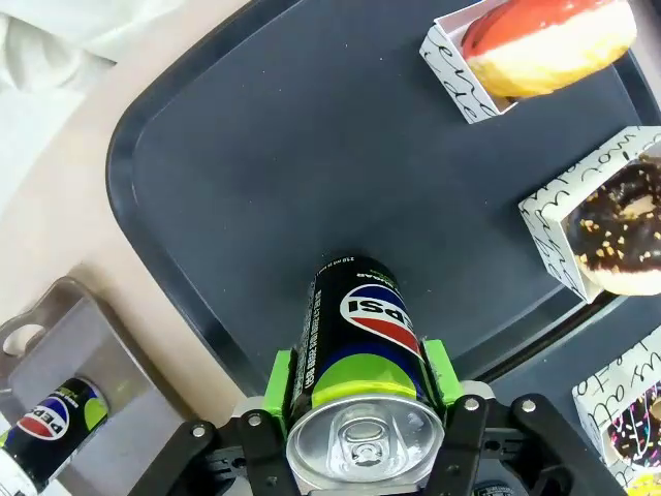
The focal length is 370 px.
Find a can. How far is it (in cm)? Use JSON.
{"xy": [368, 428], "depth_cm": 10.4}
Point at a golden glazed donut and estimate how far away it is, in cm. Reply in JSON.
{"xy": [531, 47], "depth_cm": 10.6}
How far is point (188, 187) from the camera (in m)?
0.218
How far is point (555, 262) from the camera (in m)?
0.186
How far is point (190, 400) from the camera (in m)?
0.263
